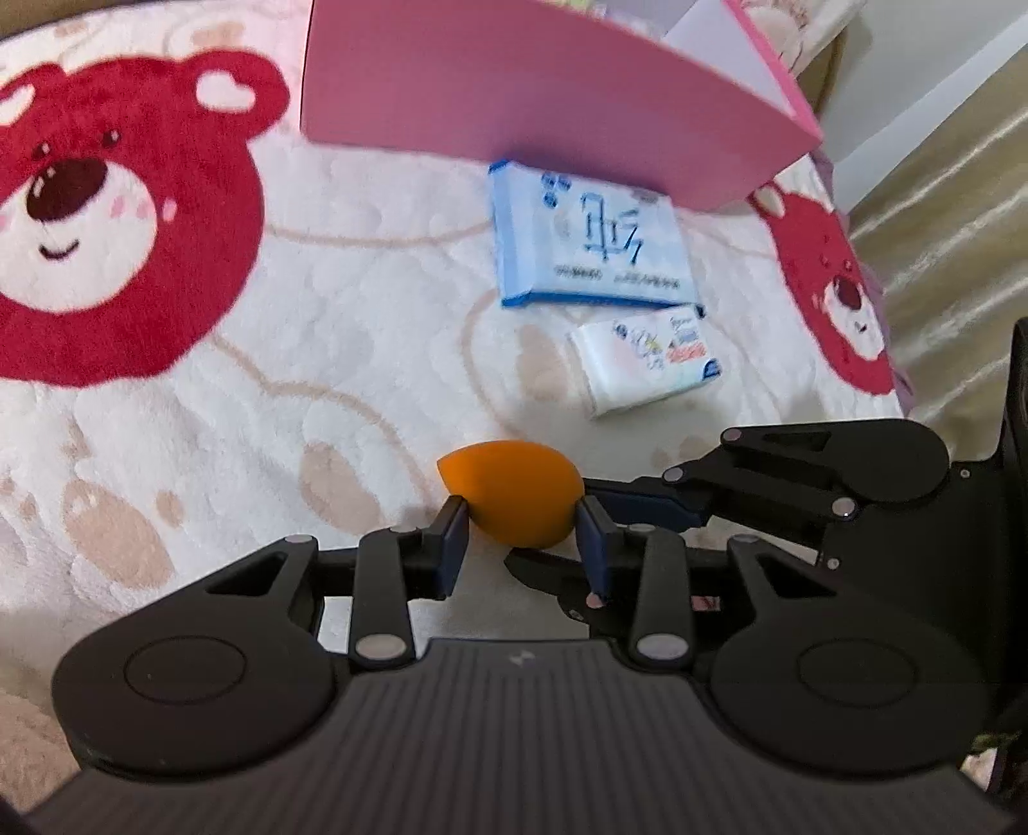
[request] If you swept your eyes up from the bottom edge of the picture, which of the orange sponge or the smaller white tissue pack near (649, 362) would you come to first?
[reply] the orange sponge
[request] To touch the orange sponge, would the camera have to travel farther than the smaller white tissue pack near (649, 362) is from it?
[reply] no
